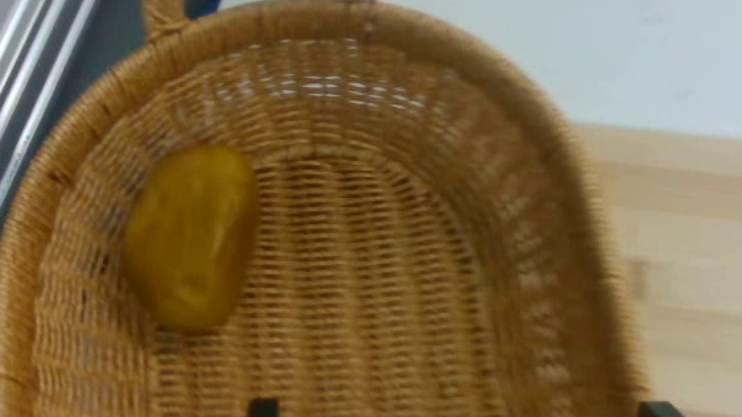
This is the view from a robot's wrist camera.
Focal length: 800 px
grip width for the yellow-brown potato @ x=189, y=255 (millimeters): 60
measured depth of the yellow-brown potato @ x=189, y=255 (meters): 0.363
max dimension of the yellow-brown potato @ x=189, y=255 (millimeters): 90
